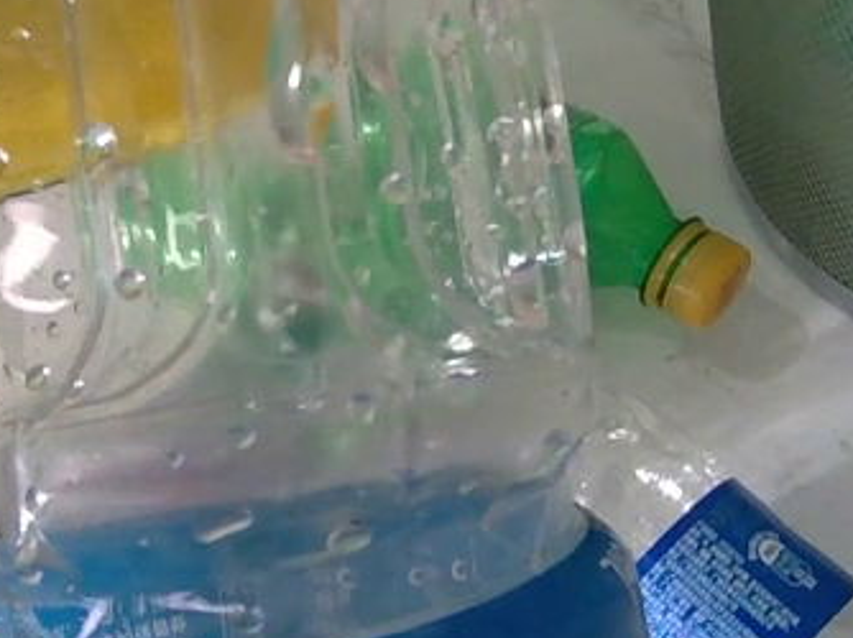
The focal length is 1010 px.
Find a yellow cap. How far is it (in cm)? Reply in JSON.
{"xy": [701, 274], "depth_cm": 30.7}
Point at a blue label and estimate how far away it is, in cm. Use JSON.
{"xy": [739, 593], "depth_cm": 24.9}
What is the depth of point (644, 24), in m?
0.41
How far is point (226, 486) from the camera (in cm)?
6.6
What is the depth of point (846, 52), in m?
0.23
